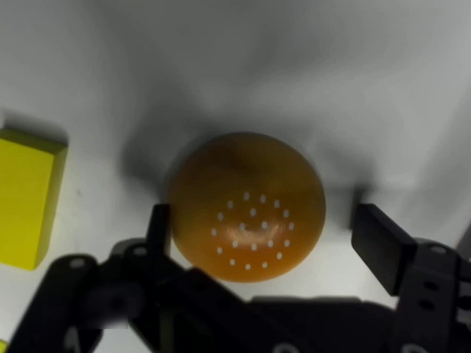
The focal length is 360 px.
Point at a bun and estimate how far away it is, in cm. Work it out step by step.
Location: (244, 211)
Edge pixels: (171, 215), (325, 199)
Apparent span = √((325 - 171)² + (215 - 199)²) = 155 px
Real span ≈ 6.4 cm
Depth = focal length · real span / apparent span = 360 · 6.4 / 155 = 14.9 cm
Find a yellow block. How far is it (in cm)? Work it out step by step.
Location: (17, 198)
Edge pixels: (3, 264), (30, 126)
Apparent span = √((30 - 3)² + (264 - 126)²) = 141 px
Real span ≈ 6.2 cm
Depth = focal length · real span / apparent span = 360 · 6.2 / 141 = 15.8 cm
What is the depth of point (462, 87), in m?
0.142
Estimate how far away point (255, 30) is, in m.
0.137
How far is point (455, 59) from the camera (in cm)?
13.9
